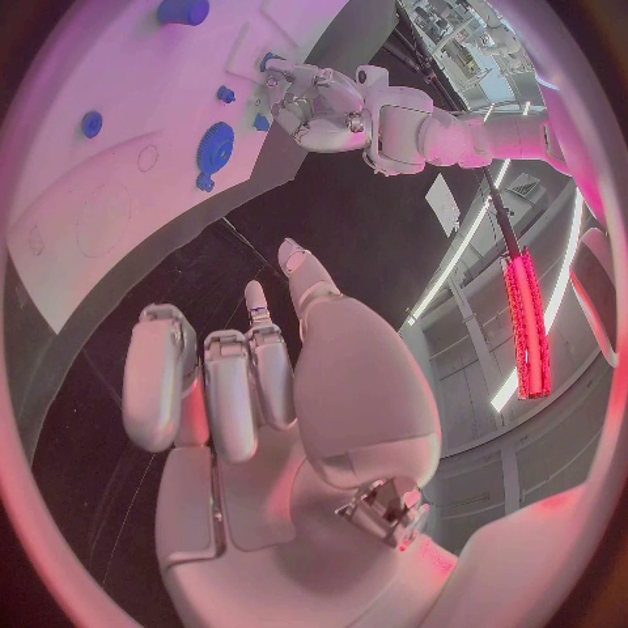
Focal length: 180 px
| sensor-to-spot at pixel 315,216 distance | 0.931 metres. |
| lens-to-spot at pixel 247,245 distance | 0.855 metres. |
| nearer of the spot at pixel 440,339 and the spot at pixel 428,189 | The spot at pixel 428,189. |
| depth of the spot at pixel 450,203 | 0.930 metres. |
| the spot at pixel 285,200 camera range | 0.888 metres. |
